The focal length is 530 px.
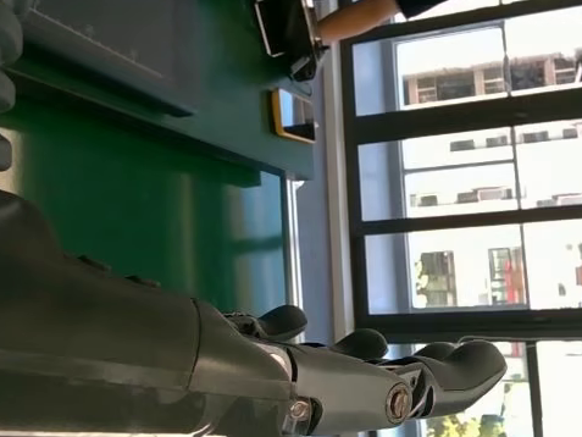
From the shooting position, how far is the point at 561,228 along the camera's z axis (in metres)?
2.501

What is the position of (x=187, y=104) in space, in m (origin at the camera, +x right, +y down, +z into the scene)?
(-0.102, -0.115, 0.545)

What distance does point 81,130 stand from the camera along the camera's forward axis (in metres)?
0.520

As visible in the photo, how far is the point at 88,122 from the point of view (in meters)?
0.529

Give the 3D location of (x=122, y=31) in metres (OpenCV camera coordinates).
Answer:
(-0.141, -0.160, 0.466)

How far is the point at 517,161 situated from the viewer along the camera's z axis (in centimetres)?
262.4

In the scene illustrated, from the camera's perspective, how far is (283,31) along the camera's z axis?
0.771m

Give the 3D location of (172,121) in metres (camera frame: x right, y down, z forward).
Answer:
(-0.123, -0.103, 0.578)

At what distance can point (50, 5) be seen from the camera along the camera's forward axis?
1.311 feet

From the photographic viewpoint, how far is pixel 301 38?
774 millimetres

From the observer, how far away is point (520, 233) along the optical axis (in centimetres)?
259.6

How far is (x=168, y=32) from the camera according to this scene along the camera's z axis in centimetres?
52.5
